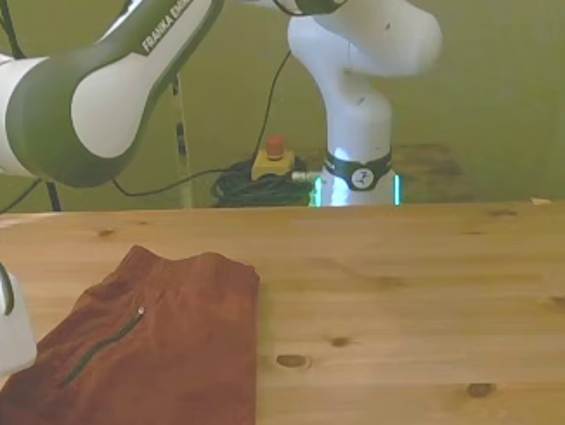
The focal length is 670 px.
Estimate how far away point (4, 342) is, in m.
0.486
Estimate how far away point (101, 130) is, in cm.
48.6
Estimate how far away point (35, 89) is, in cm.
47.1
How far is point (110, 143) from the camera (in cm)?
49.4
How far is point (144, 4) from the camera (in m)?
0.536
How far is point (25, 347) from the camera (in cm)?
49.8
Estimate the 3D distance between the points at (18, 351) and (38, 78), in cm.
19.7
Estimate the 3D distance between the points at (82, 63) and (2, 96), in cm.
6.9
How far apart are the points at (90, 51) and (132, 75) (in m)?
0.036
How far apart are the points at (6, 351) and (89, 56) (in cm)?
22.3
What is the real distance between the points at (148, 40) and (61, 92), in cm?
9.5
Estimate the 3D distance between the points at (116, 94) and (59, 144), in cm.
5.8
